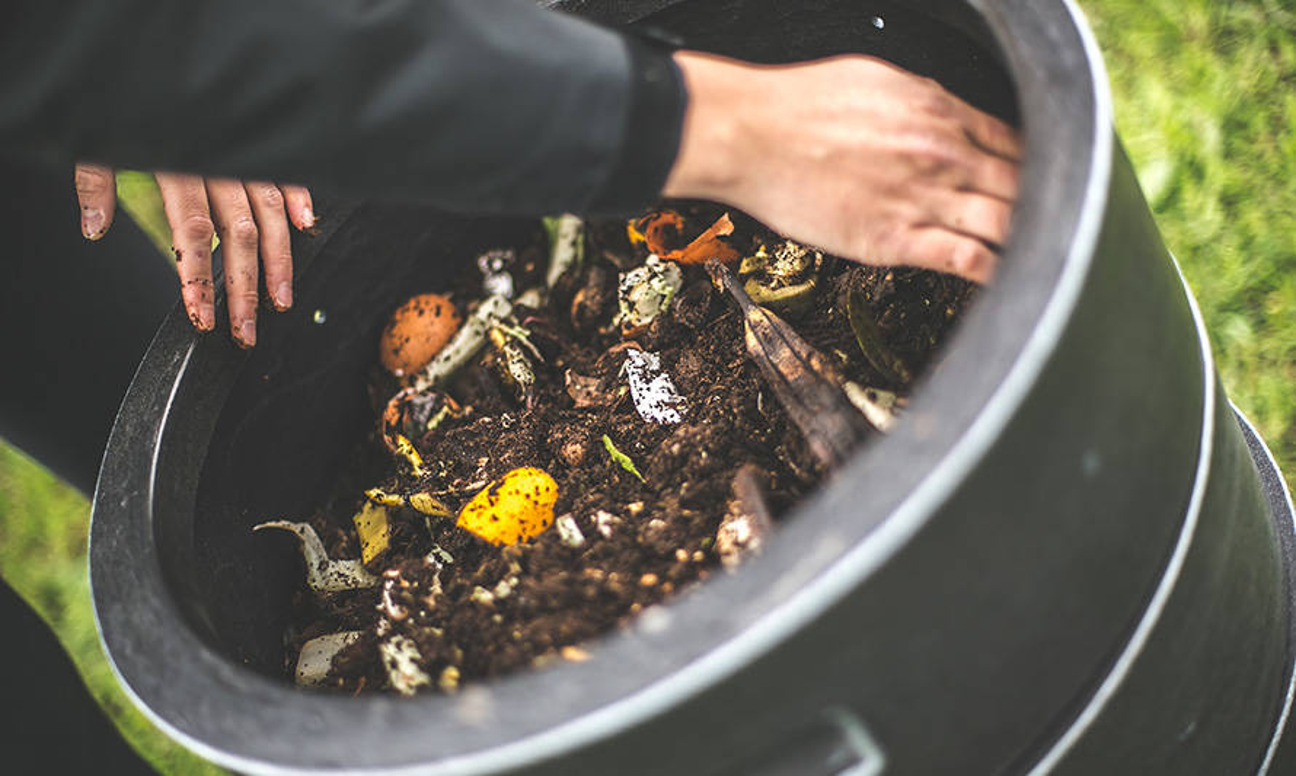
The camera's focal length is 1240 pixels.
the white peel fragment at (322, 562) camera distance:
78.2cm
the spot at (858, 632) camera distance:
47.0cm
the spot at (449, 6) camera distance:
52.1cm
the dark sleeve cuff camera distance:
55.0cm
